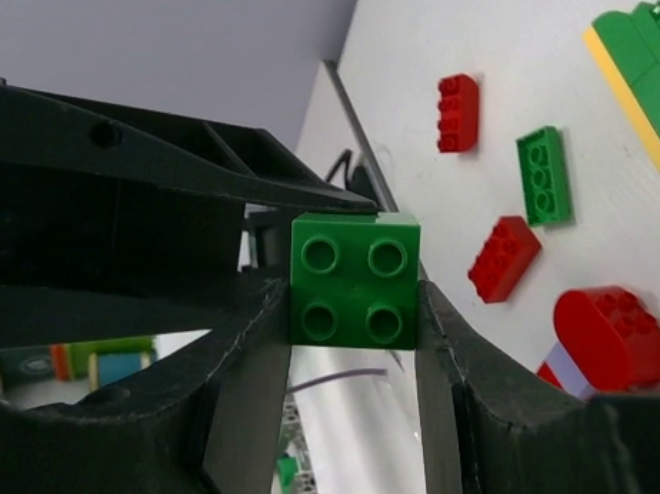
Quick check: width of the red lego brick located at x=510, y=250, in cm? Around 3.6 cm.
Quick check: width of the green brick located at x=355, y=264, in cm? Around 3.1 cm.
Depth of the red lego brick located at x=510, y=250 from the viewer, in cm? Around 39.2 cm.
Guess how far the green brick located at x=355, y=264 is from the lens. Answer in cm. Around 13.7 cm.
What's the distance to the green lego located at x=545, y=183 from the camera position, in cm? Around 37.2 cm.
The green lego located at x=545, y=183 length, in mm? Around 64 mm.
